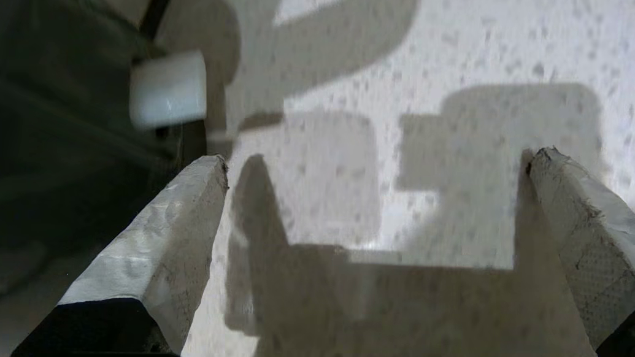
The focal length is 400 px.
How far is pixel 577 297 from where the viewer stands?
9.0 cm

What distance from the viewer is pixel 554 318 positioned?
0.382 feet

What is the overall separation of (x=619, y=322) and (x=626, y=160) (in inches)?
2.88

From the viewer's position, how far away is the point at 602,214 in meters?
0.084

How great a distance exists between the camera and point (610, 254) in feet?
0.252

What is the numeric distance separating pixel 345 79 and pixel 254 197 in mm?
58

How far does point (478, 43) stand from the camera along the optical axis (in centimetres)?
14.4

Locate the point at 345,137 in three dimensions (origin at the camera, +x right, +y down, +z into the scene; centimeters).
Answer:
(1.1, -1.5, 14.9)

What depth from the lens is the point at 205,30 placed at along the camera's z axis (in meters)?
0.175

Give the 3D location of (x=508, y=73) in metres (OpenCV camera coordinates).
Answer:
(0.069, -0.037, 0.138)

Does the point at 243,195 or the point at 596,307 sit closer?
the point at 596,307

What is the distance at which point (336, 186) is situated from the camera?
146 millimetres

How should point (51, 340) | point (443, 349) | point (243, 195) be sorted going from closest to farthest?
point (51, 340) → point (443, 349) → point (243, 195)

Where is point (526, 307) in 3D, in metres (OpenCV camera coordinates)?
(0.066, 0.041, 0.120)

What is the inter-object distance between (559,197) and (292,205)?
87mm

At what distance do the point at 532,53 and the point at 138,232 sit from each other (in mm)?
138

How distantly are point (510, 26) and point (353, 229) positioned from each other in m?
0.094

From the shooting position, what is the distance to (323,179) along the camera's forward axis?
0.484 feet

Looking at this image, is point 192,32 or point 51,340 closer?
point 51,340

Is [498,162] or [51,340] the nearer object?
[51,340]

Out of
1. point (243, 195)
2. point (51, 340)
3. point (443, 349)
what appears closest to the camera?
point (51, 340)

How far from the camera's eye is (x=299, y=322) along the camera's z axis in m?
0.138
